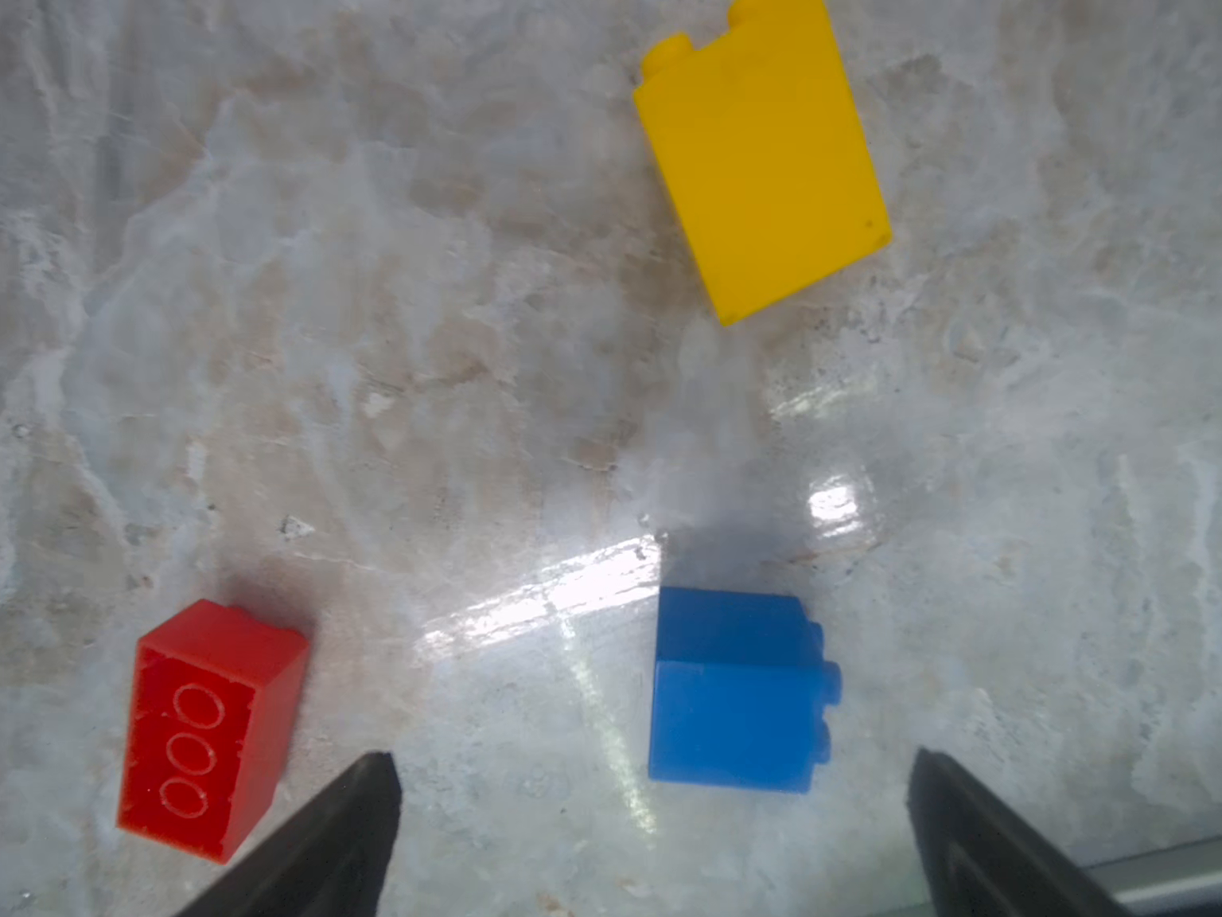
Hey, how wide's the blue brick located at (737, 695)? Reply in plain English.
A gripper closing on the blue brick located at (737, 695) needs an opening of about 4.2 centimeters.
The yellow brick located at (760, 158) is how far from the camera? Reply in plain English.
From where the picture was taken, the yellow brick located at (760, 158) is about 8.7 centimeters away.
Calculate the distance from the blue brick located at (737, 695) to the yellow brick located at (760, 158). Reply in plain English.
The distance separating the blue brick located at (737, 695) and the yellow brick located at (760, 158) is roughly 9.9 centimeters.
